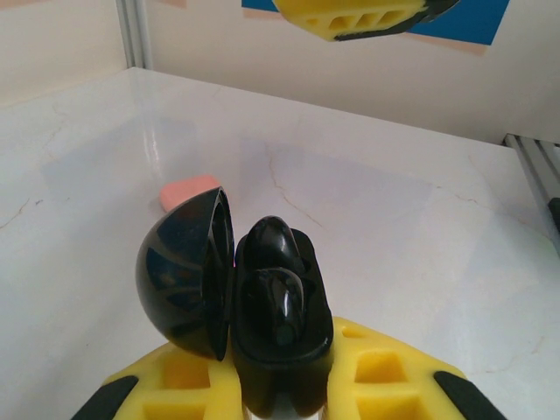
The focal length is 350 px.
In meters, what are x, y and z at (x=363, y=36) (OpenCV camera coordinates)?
(0.038, -0.079, 0.157)

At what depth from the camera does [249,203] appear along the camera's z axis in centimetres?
35.0

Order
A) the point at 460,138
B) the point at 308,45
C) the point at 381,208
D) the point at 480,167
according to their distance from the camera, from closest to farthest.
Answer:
the point at 381,208
the point at 480,167
the point at 460,138
the point at 308,45

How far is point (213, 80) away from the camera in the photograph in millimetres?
705

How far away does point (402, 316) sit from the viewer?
25.4 cm

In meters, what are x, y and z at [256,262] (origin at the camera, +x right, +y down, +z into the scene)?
(-0.006, 0.012, 0.080)

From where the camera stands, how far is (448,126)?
1.953 feet

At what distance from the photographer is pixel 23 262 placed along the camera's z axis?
264mm

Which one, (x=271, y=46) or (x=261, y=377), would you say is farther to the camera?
(x=271, y=46)

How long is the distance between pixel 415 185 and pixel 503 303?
0.17 meters

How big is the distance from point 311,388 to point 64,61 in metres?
0.71

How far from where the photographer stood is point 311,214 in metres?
0.34

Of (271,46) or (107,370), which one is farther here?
(271,46)

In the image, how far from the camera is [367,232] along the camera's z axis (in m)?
0.33

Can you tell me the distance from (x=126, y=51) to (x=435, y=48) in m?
0.59

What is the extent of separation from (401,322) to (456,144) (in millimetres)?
366

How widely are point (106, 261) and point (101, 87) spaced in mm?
428

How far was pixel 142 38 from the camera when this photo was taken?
0.69 metres

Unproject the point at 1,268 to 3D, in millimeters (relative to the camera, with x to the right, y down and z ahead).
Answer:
(-211, 44, 258)

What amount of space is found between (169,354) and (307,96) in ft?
2.09

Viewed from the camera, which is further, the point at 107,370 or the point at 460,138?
the point at 460,138

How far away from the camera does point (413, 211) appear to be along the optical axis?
36.5cm

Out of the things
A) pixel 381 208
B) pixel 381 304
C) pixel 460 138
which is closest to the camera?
pixel 381 304
